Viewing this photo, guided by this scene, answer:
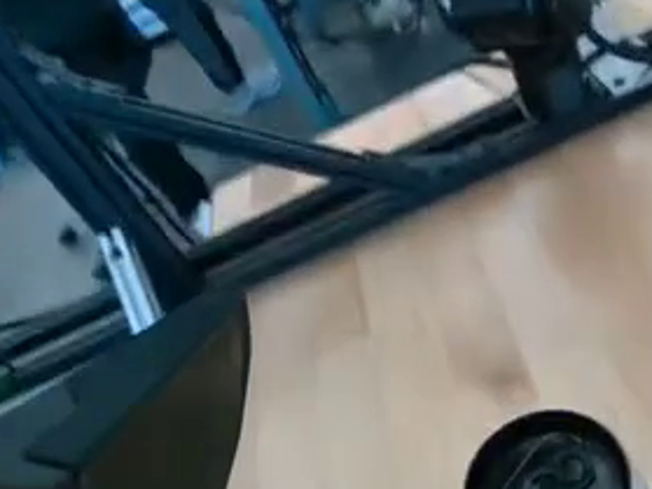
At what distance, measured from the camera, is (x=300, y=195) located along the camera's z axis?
73.5 centimetres

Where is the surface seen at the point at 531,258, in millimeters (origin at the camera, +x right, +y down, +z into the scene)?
(147, 10, 534)

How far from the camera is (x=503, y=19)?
0.548m

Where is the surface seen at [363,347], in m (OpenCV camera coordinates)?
(0.028, 0.073, 0.552)

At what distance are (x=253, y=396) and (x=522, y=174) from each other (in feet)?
0.897

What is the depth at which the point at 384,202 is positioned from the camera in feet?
2.120

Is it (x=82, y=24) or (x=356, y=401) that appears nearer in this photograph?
(x=356, y=401)

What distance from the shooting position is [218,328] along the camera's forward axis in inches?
3.49

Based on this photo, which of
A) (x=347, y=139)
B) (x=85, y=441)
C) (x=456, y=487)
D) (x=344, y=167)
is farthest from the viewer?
(x=347, y=139)

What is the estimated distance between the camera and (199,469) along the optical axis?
86mm

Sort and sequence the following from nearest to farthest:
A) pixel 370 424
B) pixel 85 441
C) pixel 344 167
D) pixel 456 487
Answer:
1. pixel 85 441
2. pixel 456 487
3. pixel 370 424
4. pixel 344 167

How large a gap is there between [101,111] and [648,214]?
0.398 meters

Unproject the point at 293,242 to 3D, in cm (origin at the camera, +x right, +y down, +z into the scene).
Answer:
(-2.7, -0.3, 66.8)

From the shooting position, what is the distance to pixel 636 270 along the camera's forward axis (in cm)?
48.0

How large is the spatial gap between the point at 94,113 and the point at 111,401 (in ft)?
1.716

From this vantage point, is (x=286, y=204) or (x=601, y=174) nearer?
(x=601, y=174)

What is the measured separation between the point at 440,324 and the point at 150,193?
0.275m

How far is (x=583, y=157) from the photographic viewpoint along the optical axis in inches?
23.10

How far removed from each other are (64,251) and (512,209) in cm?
270.5

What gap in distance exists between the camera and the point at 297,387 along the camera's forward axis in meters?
0.558

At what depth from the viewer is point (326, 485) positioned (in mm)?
480

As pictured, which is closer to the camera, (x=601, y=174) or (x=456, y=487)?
(x=456, y=487)

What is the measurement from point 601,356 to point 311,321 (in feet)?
0.768
